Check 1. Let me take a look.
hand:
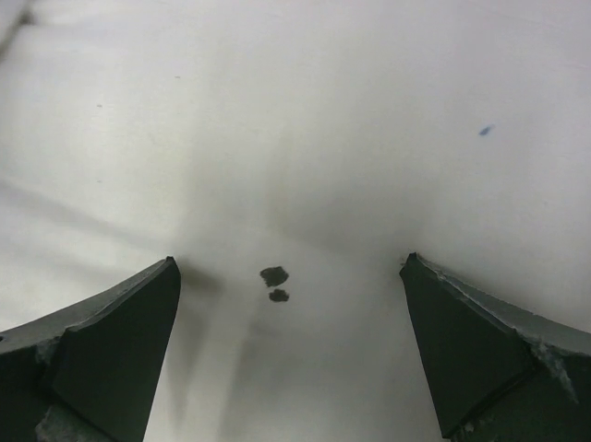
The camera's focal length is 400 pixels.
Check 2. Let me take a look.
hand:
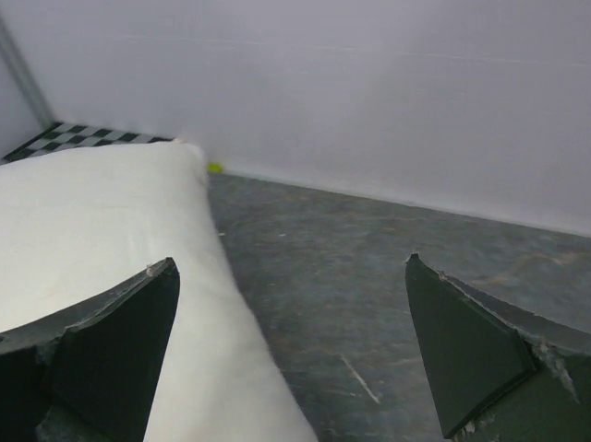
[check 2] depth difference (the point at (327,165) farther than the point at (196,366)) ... 41 cm.
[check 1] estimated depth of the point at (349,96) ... 14 cm.
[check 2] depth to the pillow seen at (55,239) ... 36 cm.
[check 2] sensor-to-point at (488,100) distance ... 53 cm.
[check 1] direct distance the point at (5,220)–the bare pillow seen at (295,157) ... 12 cm.
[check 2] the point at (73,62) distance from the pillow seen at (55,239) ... 55 cm.
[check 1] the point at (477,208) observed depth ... 14 cm.
